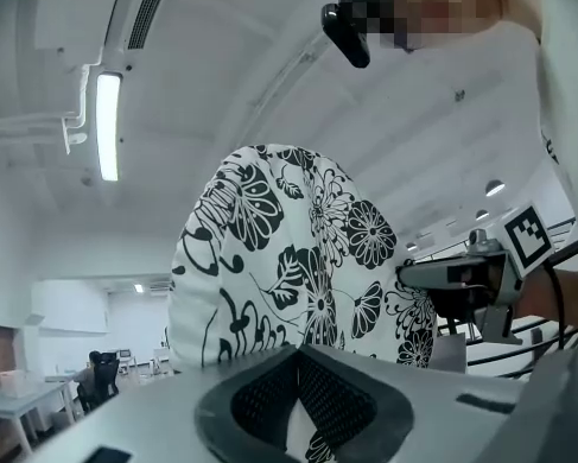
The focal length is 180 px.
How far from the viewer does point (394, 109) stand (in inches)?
128.04

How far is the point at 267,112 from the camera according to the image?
298.6 cm

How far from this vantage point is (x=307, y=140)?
3.771 metres

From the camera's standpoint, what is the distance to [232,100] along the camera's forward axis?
2.544 meters

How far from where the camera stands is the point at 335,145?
163.47 inches

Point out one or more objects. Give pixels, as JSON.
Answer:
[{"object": "fabric", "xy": [292, 254]}]
